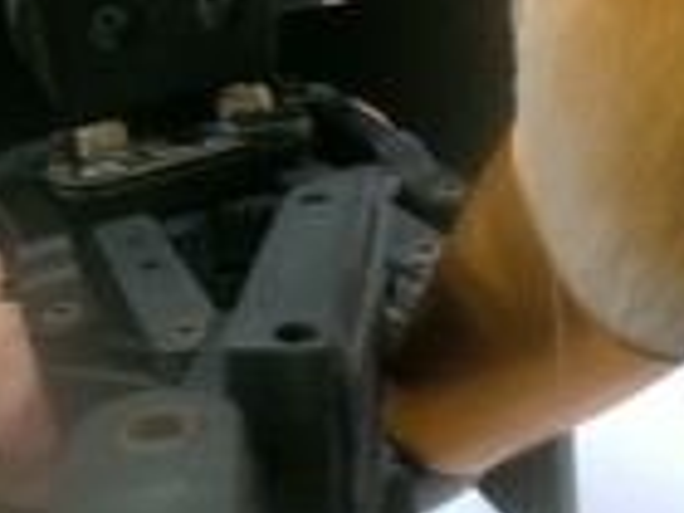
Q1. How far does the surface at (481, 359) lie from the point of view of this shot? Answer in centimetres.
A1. approximately 9 cm

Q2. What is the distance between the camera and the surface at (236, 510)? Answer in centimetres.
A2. approximately 6 cm

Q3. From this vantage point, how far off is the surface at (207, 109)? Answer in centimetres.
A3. approximately 21 cm

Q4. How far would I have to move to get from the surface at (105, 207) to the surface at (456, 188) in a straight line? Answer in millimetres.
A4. approximately 60 mm

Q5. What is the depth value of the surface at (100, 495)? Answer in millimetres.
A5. approximately 67 mm

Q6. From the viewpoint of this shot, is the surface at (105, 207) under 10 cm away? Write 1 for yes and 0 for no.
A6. 0

